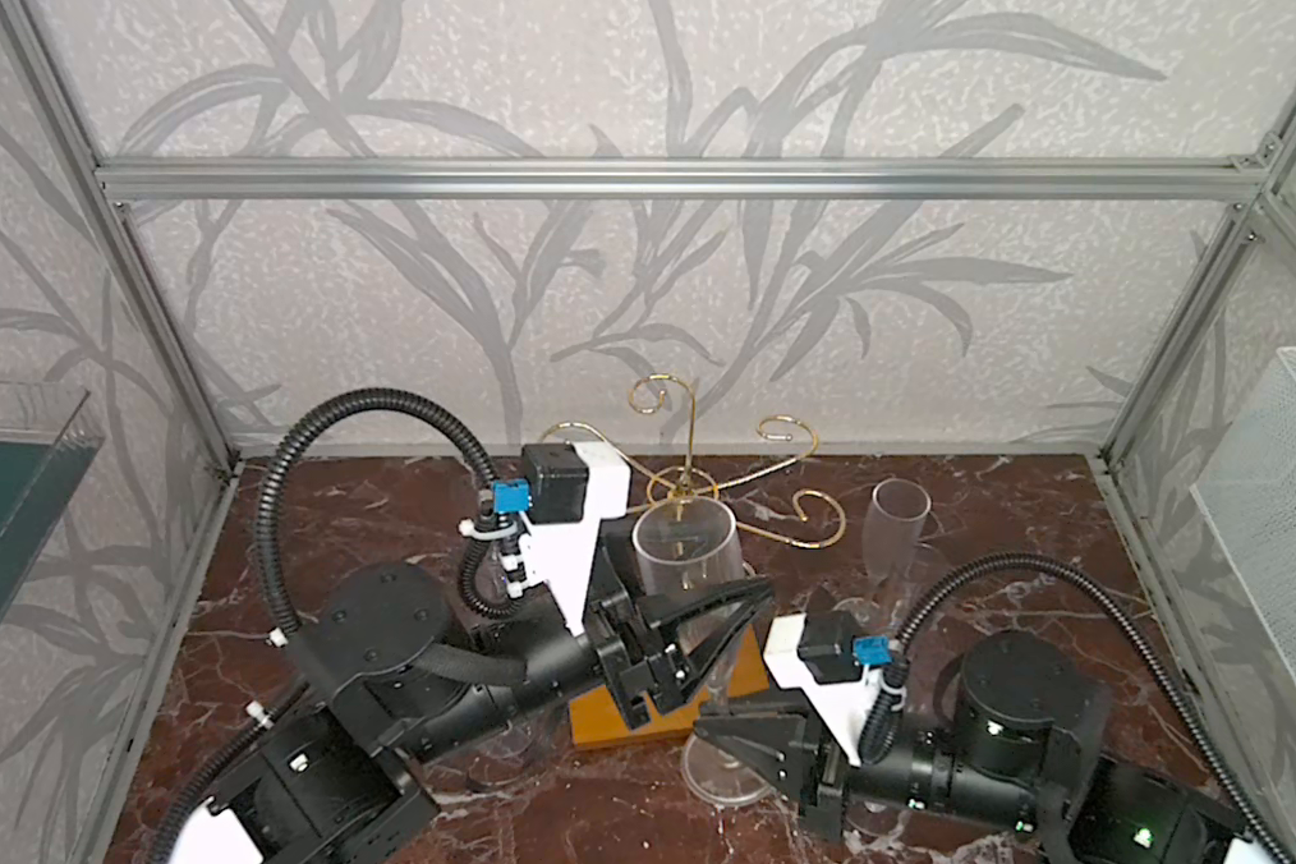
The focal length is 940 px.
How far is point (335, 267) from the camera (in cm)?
106.9
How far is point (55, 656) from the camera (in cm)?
93.5
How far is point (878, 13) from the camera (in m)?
0.872
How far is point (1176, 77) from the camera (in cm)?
91.7
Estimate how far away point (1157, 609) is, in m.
1.107
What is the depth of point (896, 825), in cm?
92.1
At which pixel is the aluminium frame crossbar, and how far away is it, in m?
(1143, 177), 0.955 m
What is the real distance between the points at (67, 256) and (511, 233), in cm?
45.1
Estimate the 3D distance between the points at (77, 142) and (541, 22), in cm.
46.7
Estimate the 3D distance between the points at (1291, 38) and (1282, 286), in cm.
23.6
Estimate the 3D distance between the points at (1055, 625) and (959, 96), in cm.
57.4
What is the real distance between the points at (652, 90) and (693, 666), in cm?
66.3
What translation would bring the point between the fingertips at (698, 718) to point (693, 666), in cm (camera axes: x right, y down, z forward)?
-1.1, -4.9, -11.2
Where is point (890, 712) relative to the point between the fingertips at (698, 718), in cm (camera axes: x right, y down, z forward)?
9.7, -2.2, -9.3
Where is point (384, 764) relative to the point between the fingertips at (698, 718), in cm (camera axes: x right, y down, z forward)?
-16.2, -0.8, -15.4
